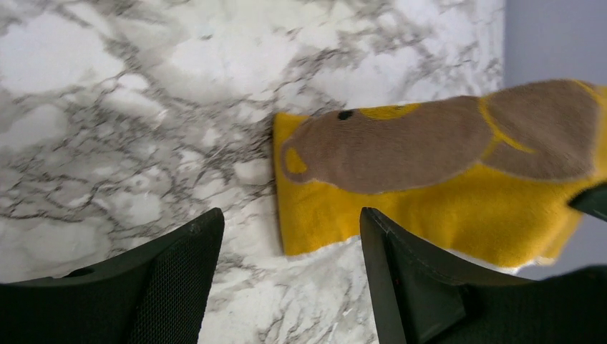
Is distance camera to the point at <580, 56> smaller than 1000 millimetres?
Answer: Yes.
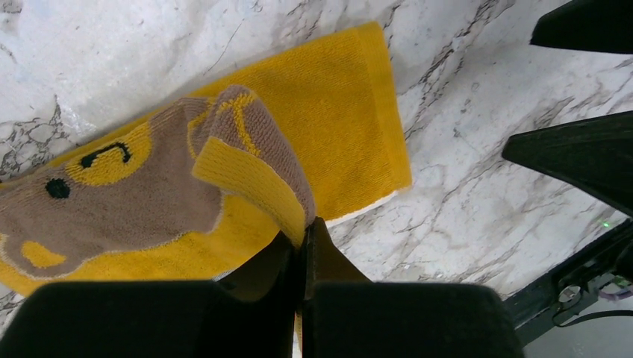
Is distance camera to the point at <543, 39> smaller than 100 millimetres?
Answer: No.
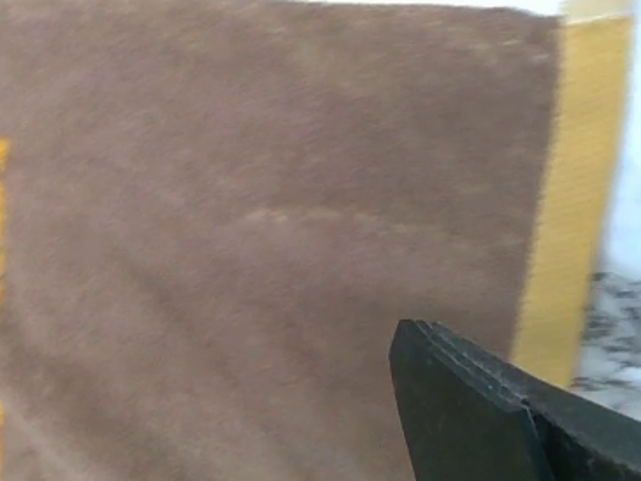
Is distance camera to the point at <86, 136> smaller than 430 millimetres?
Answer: Yes.
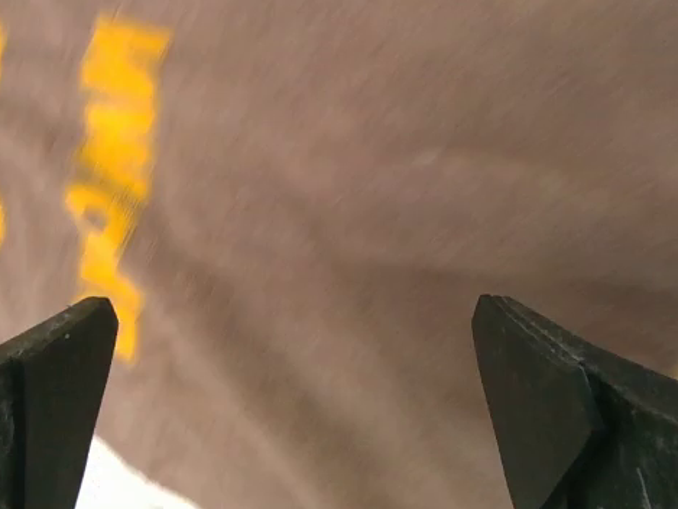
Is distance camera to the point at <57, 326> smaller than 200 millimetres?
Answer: Yes.
